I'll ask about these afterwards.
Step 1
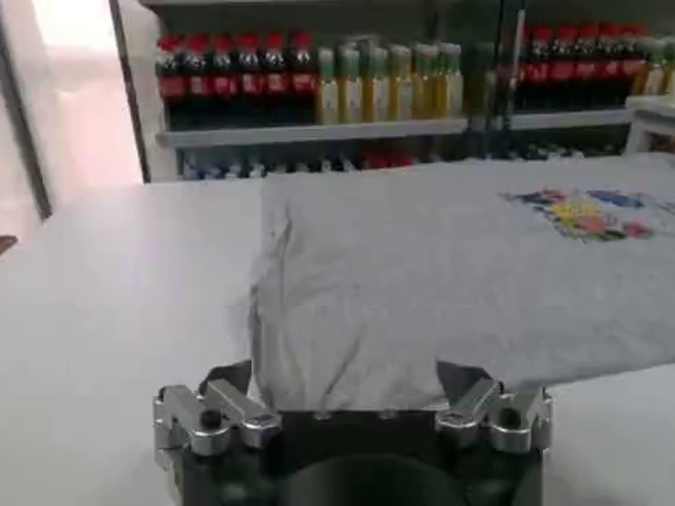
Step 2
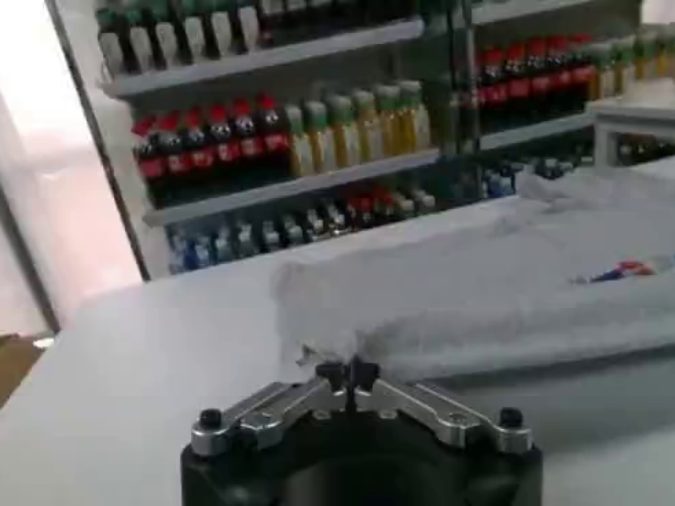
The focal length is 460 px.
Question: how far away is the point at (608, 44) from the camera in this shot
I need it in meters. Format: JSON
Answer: {"answer_m": 1.4}

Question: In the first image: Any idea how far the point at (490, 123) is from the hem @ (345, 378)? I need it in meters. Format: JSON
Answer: {"answer_m": 1.2}

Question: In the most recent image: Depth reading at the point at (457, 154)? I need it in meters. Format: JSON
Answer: {"answer_m": 1.3}

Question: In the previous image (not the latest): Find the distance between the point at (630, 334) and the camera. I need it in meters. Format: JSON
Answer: {"answer_m": 0.3}

